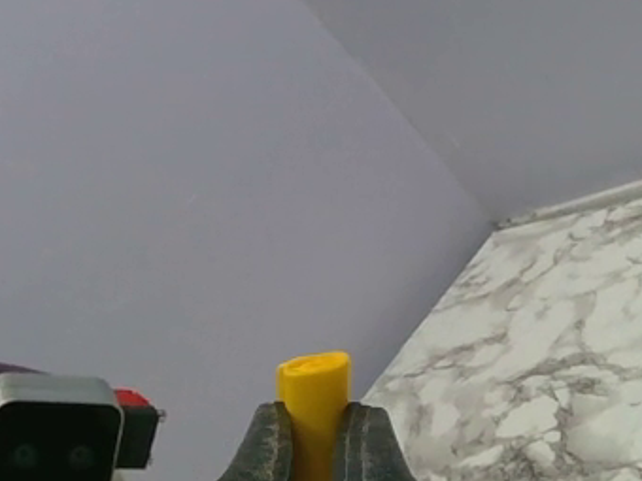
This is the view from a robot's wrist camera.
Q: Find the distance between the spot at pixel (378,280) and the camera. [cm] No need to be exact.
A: Maybe 89 centimeters.
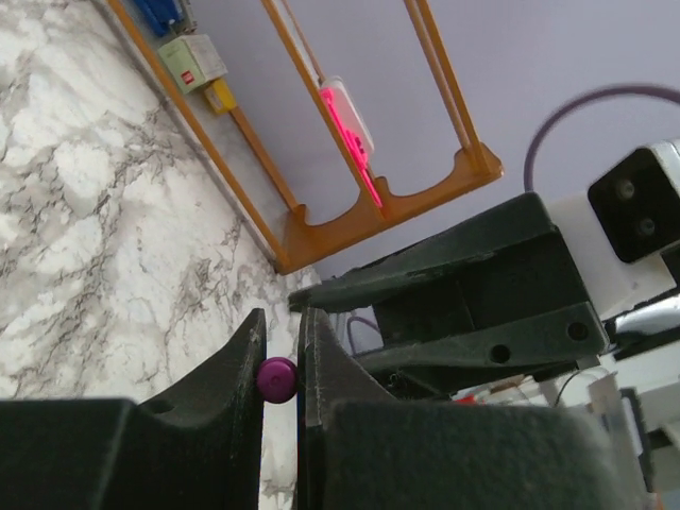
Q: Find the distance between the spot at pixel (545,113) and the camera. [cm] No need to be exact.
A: Maybe 72 centimeters.
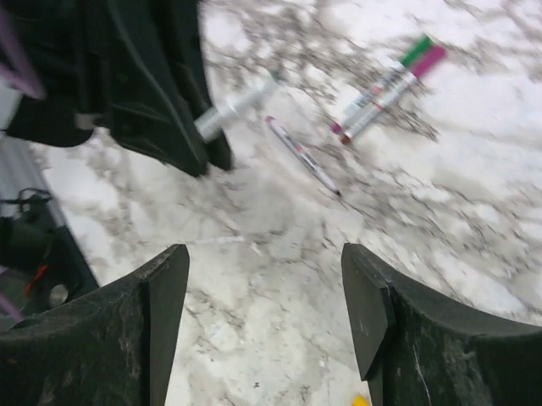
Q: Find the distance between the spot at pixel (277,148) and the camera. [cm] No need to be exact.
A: Maybe 42 centimeters.
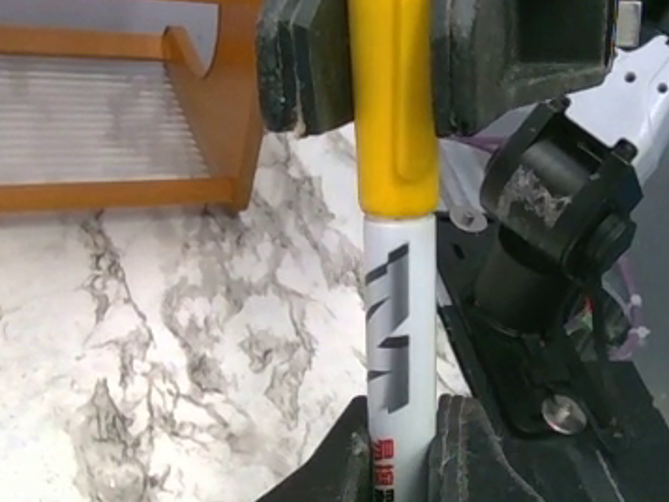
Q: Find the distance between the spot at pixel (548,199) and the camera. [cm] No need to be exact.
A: Maybe 44 centimeters.
